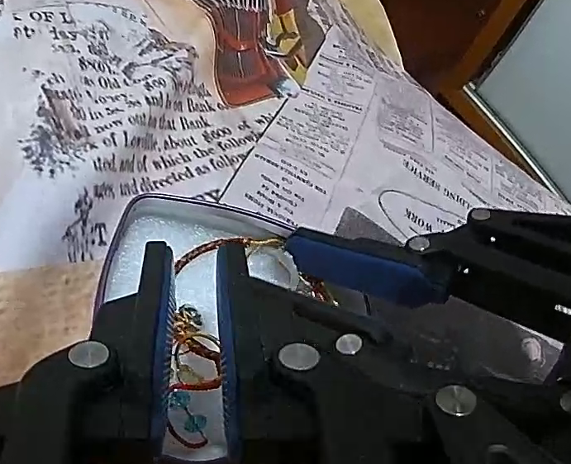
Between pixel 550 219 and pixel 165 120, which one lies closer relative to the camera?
pixel 550 219

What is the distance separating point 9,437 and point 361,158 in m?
0.23

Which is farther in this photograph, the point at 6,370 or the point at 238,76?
the point at 238,76

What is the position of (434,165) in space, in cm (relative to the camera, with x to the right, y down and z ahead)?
(8.7, -3.5, 28.4)

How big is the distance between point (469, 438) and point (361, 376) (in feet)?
0.07

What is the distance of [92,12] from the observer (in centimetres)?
25.2

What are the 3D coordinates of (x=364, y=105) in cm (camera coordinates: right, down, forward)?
(4.8, -7.4, 29.7)

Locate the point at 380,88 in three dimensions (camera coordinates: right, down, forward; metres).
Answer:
(0.066, -0.094, 0.332)

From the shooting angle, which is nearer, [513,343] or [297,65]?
[513,343]

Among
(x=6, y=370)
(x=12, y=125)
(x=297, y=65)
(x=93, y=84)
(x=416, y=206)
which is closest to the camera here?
(x=6, y=370)

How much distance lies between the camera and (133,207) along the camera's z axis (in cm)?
18.1

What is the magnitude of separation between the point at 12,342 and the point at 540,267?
0.17 metres

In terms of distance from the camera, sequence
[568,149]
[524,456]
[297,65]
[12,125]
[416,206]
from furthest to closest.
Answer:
[568,149]
[297,65]
[416,206]
[12,125]
[524,456]

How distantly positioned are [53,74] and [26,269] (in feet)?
0.33

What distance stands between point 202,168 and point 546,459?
20.5 cm

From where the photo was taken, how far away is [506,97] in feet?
3.96

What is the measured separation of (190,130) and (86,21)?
8.5cm

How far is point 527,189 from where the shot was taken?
310 mm

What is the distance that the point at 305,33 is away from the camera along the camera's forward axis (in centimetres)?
34.5

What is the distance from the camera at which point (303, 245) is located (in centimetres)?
18.2

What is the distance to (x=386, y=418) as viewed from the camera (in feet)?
0.24

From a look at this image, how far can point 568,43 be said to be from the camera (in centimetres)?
101.1

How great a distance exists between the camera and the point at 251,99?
286 millimetres
